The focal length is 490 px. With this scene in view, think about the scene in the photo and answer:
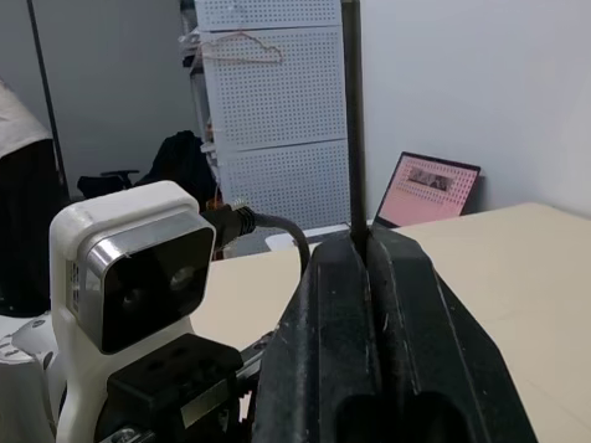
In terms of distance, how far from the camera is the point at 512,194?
91.4cm

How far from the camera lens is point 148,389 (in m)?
0.163

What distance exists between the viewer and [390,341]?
66 millimetres

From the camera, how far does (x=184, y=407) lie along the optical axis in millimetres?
162

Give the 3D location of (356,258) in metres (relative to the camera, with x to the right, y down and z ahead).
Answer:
(0.010, 0.006, 0.080)

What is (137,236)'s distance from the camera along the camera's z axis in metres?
0.155

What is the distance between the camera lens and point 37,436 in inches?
8.86

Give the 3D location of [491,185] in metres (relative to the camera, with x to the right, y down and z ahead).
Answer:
(0.392, -0.072, 0.962)

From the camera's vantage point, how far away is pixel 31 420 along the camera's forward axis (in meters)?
0.225

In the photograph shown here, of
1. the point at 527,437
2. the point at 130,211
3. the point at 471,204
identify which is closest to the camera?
the point at 527,437

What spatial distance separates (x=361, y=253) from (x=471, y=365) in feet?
0.095

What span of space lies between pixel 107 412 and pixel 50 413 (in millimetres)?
65

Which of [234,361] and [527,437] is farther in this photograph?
[234,361]

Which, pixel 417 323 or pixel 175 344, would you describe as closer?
pixel 417 323

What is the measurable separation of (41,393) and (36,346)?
20 mm

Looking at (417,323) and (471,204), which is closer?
(417,323)

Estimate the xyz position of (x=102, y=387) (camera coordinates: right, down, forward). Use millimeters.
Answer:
(-68, 59, 177)

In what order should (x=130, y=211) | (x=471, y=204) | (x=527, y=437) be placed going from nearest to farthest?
(x=527, y=437)
(x=130, y=211)
(x=471, y=204)

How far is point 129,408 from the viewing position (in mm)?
163

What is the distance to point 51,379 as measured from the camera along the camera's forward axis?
8.30 inches

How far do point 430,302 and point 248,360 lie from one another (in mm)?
135

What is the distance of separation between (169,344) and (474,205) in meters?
0.936
